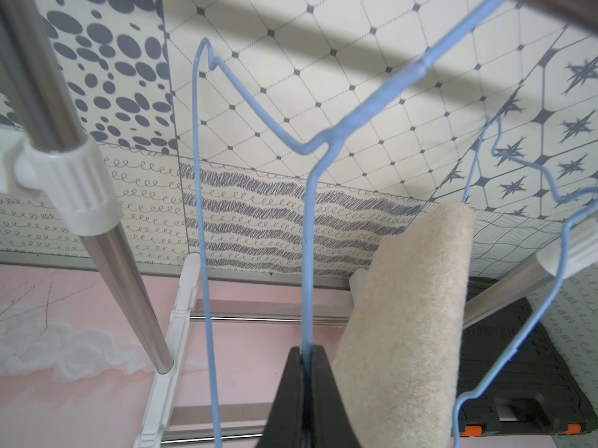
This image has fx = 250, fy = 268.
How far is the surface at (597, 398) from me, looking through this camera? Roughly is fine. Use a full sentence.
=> The camera depth at the surface at (597, 398) is 49 cm.
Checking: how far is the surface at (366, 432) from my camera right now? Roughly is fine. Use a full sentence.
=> Seen from the camera, the surface at (366, 432) lies at a depth of 23 cm.
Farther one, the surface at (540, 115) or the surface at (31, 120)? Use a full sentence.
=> Between the surface at (540, 115) and the surface at (31, 120), the object deeper in the scene is the surface at (540, 115).
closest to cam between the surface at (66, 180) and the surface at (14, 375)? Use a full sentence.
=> Of the surface at (66, 180) and the surface at (14, 375), the one in front from the camera's view is the surface at (66, 180).
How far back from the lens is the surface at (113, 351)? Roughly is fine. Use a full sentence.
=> The distance from the camera to the surface at (113, 351) is 42 cm.
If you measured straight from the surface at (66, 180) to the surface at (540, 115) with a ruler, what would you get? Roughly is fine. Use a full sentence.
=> The distance from the surface at (66, 180) to the surface at (540, 115) is 50 cm.
